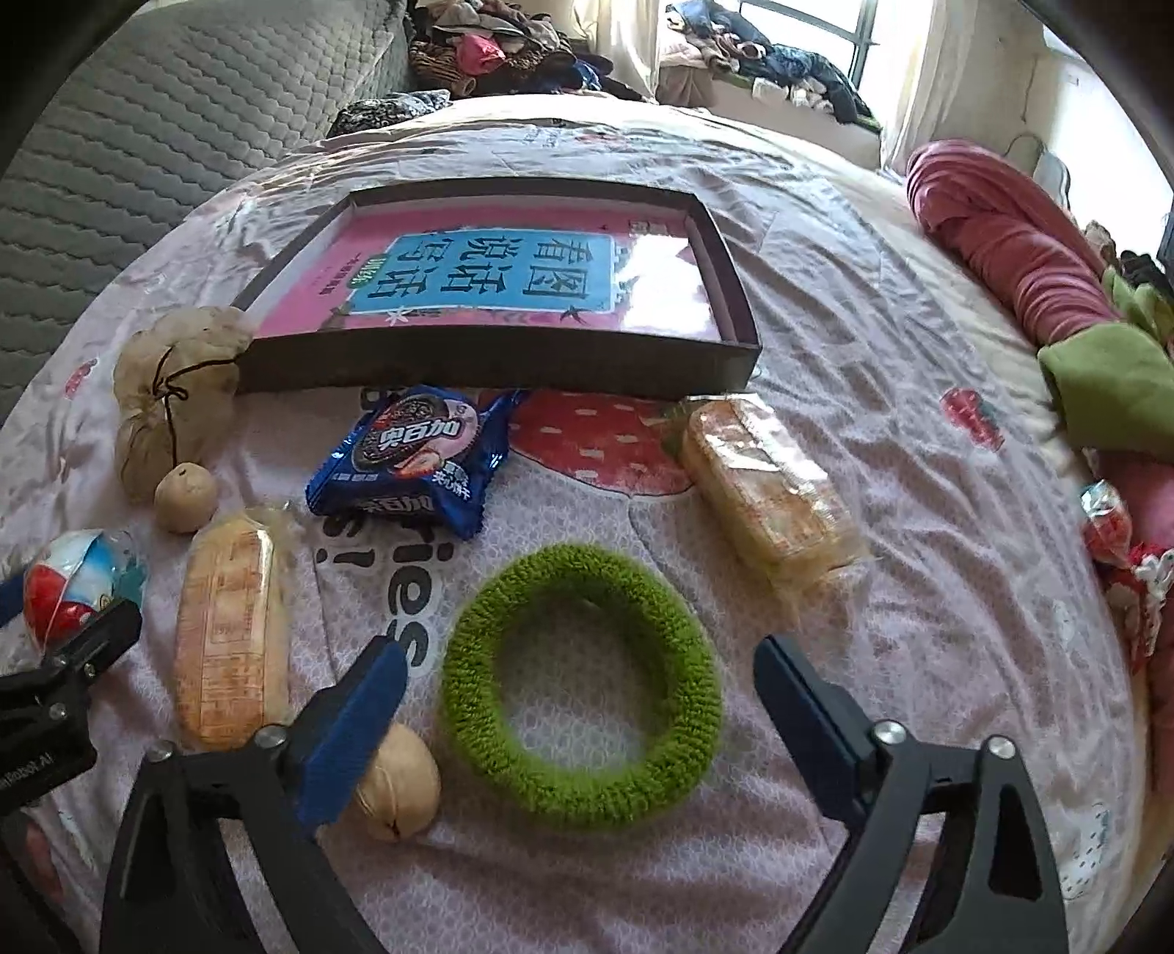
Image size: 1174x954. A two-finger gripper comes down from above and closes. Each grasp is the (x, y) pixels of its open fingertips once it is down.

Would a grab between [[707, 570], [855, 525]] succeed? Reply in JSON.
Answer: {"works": true}

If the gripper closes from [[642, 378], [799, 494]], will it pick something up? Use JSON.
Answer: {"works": false, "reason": "finger_hits_object"}

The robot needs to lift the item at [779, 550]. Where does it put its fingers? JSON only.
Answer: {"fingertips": [[632, 451], [793, 425]]}

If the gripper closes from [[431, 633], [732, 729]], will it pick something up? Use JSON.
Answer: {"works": true}

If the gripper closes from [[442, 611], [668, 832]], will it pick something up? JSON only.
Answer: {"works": true}

